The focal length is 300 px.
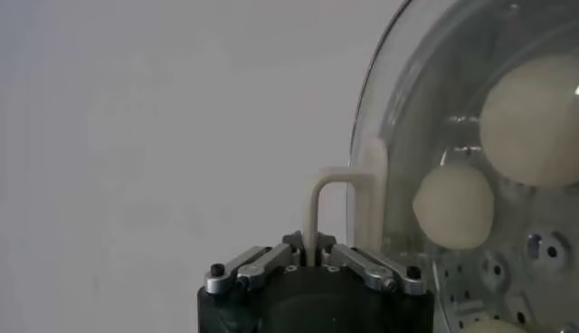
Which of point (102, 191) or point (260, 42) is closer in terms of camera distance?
point (260, 42)

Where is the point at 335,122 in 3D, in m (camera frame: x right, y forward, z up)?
(0.066, 0.449, 0.069)

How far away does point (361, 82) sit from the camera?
438mm

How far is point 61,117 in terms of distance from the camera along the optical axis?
0.446 metres

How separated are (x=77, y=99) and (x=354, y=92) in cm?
41.4

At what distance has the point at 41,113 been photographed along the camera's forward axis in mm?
445

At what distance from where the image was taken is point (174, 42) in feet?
1.364

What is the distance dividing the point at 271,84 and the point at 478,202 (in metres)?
0.303

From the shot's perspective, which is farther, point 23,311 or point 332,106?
point 23,311

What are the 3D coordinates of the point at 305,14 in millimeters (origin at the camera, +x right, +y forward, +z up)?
(19, 407, 212)

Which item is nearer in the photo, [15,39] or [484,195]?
[484,195]

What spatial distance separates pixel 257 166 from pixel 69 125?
11.54 inches

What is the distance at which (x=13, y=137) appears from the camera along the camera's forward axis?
17.82 inches

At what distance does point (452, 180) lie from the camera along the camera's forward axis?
0.764 feet

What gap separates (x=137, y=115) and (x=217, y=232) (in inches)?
8.48

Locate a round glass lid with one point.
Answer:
(398, 109)

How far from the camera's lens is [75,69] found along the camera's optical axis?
1.425 ft

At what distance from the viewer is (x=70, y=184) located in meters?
0.467
